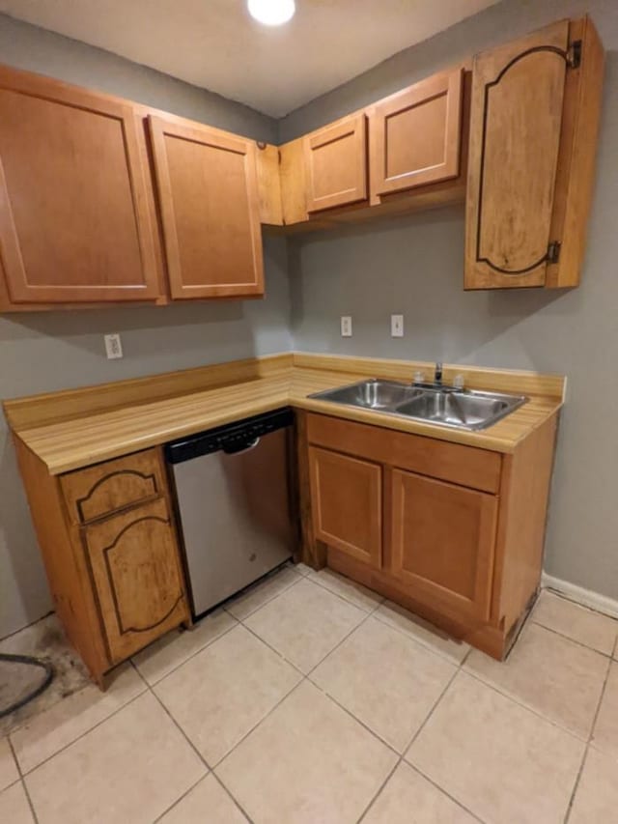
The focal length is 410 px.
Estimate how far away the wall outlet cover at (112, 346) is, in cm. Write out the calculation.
Edge pixels: (111, 333), (115, 359)
Physical size ≈ 12.1 cm
Size in pixels = sqrt((115 - 111)^2 + (359 - 333)^2) = 26 px
Distance from the camera = focal length * physical size / size in pixels = 410 * 12.1 / 26 = 190.8 cm
